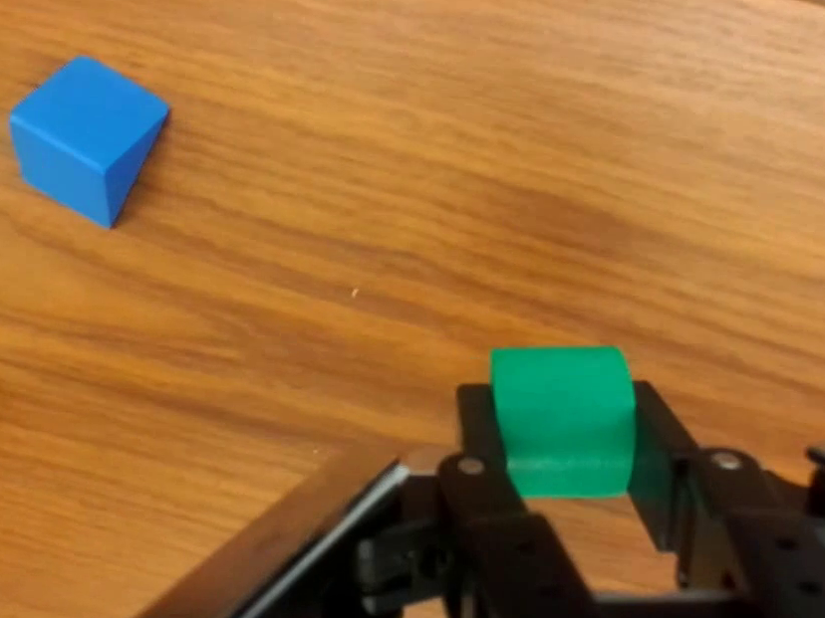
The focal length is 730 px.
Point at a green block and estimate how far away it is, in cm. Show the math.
Pixel: (563, 422)
Endpoints: (562, 348), (564, 498)
Apparent size = √((564 − 562)² + (498 − 348)²) = 150 px
Real size ≈ 3.3 cm
Distance from the camera = focal length × real size / apparent size = 730 × 3.3 / 150 = 16.1 cm
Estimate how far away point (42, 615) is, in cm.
25.3
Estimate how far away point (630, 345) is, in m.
0.212
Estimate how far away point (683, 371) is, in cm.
21.2
